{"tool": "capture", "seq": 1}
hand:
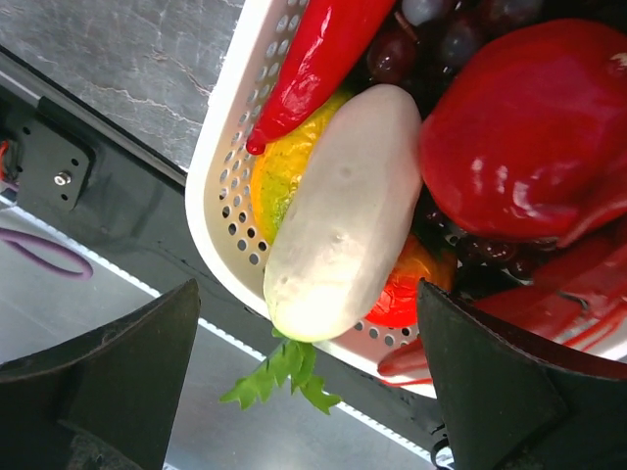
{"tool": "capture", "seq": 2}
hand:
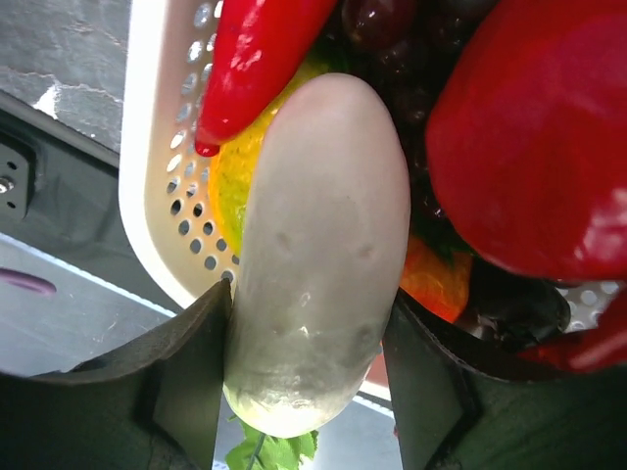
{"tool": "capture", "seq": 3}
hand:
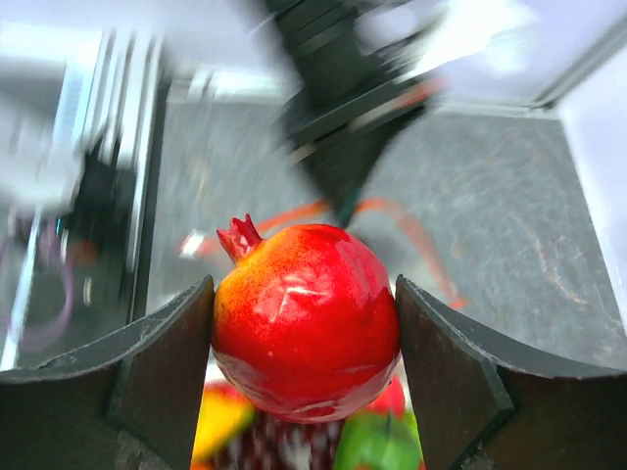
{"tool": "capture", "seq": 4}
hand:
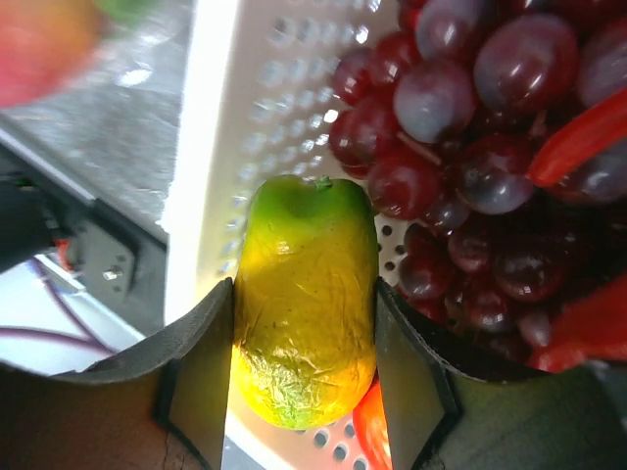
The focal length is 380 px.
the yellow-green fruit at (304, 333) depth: 122 millimeters.
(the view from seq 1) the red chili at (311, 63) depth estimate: 150 millimeters.
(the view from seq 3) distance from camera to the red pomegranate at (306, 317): 117 millimeters.
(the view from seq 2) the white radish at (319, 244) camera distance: 101 millimeters.
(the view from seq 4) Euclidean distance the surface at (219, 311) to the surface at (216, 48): 69 millimeters.
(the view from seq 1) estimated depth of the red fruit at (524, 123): 112 millimeters.
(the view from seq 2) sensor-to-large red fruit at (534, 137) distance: 72 millimeters.
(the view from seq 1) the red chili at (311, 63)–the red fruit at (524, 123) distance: 81 millimeters.
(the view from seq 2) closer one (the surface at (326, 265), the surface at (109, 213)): The surface at (326, 265).
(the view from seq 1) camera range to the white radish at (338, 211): 156 millimeters.
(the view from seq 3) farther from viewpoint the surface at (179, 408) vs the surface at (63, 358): The surface at (179, 408).
